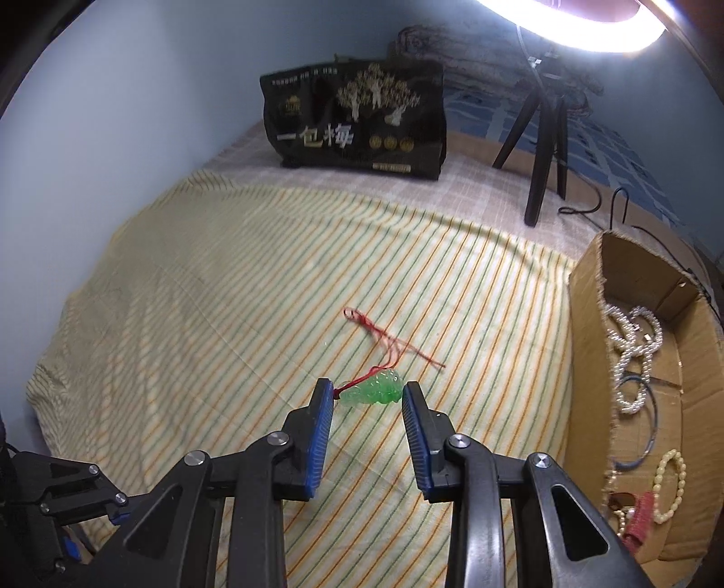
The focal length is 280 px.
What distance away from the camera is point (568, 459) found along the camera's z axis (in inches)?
4.82

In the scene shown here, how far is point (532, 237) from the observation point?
0.239 meters

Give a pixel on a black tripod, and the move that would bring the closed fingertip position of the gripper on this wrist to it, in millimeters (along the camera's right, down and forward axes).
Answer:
(543,149), offset (189, -211, 81)

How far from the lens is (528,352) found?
0.174 m

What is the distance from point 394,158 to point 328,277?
7.10 inches

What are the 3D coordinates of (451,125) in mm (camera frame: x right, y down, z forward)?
(173, -374, 439)

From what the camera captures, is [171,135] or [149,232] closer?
[149,232]

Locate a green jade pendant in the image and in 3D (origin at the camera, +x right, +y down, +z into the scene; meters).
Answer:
[373, 392], at (0.005, 0.040, 0.140)

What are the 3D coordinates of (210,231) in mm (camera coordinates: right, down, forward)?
(-178, -97, 278)

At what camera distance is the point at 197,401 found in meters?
0.175

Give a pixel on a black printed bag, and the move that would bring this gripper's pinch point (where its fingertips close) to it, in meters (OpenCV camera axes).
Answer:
(358, 118), offset (-0.008, -0.268, 0.141)

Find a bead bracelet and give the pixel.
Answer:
[670,484]

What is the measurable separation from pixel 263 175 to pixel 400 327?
1.003ft

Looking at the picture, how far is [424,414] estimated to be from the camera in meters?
0.094

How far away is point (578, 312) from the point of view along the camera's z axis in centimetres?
16.2

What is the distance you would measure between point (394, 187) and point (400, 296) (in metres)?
0.160

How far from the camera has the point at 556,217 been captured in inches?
10.23

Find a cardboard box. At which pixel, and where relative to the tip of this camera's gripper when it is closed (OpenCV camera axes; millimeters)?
(588, 362), offset (140, -6, 2)

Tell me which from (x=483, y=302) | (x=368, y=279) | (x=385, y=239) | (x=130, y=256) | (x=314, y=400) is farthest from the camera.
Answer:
(x=130, y=256)

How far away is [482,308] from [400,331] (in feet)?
0.216

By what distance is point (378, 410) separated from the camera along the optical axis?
0.164 metres

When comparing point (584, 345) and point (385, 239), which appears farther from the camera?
point (385, 239)
